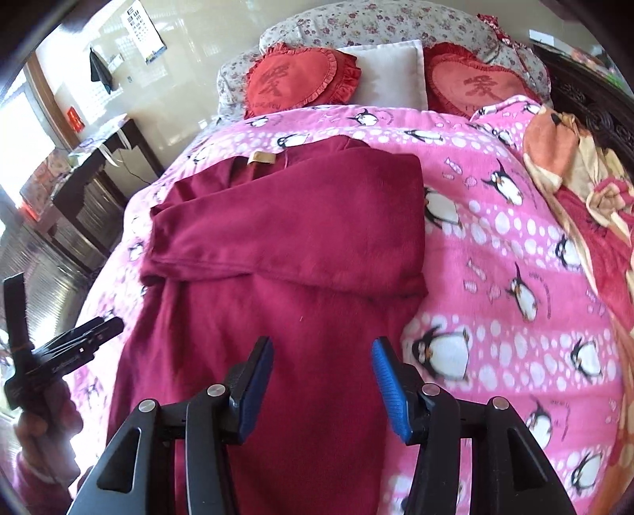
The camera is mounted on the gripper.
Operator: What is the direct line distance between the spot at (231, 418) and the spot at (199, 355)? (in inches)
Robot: Estimated: 8 inches.
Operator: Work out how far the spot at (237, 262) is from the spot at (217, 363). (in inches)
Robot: ~4 inches
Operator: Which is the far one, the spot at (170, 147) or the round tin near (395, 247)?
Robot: The camera can't see the round tin from here.
